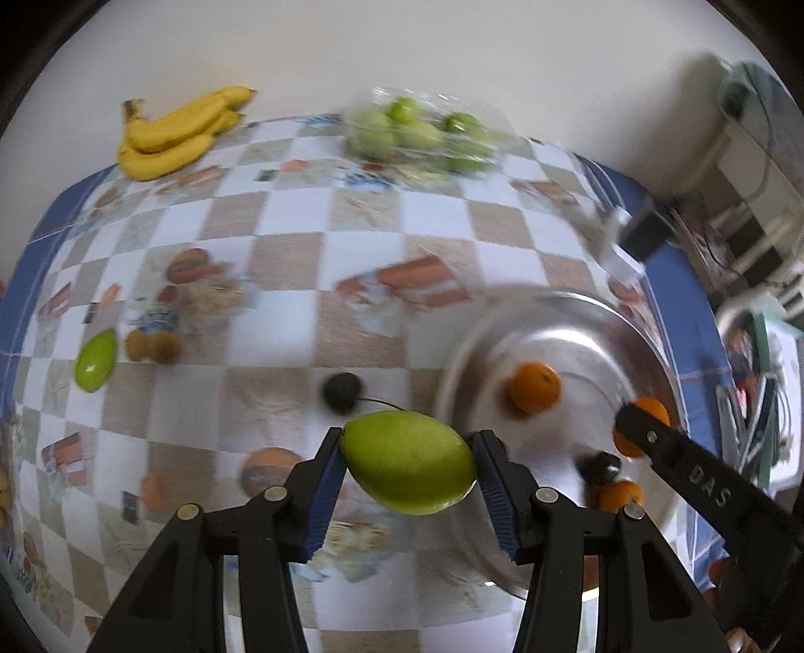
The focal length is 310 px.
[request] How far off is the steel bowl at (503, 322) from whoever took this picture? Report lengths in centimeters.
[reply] 20.6 cm.
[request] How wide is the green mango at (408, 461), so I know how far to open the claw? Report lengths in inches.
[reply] I'd say 1.6 in.
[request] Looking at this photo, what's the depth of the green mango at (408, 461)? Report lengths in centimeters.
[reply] Depth: 9.4 cm.
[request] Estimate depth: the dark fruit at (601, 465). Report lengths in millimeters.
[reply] 183 mm or so.
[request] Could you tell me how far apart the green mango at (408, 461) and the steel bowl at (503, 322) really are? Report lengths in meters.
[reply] Close to 0.141 m.
